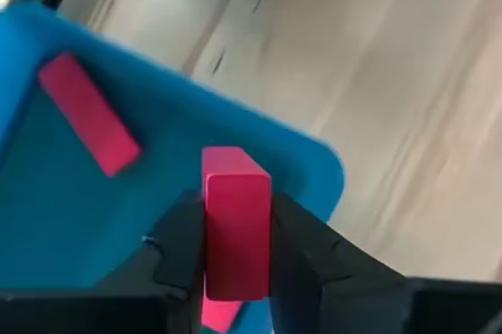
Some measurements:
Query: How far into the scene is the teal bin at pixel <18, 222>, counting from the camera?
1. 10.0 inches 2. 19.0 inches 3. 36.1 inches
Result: 1
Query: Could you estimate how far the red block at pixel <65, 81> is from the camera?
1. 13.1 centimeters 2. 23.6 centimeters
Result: 2
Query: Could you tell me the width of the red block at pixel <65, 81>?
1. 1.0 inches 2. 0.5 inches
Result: 1
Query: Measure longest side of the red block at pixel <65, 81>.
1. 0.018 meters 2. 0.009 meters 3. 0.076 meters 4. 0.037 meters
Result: 3
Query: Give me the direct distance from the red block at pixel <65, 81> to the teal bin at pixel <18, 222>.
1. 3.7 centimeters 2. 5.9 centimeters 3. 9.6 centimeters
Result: 3
